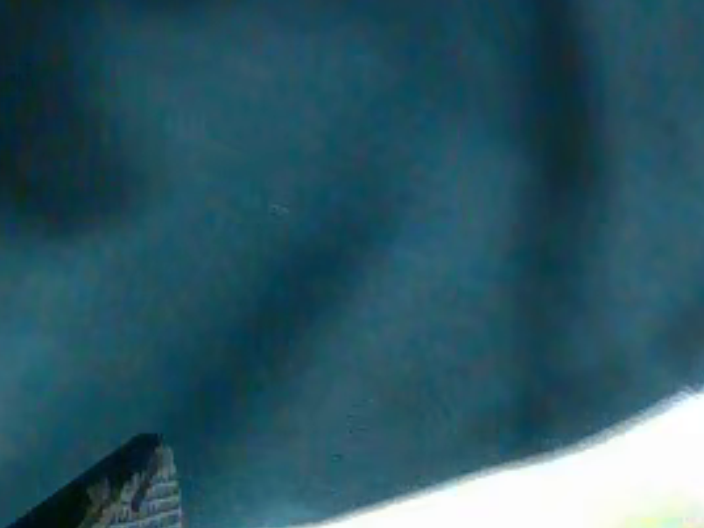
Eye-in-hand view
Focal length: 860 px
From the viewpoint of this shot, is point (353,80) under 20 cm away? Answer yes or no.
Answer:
Yes
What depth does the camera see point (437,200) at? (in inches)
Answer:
About 5.0 in
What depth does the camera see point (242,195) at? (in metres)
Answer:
About 0.125 m
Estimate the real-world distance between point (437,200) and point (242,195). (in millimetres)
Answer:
About 28 mm
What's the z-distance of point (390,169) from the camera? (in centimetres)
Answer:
About 12.2 cm
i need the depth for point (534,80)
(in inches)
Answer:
About 4.4 in
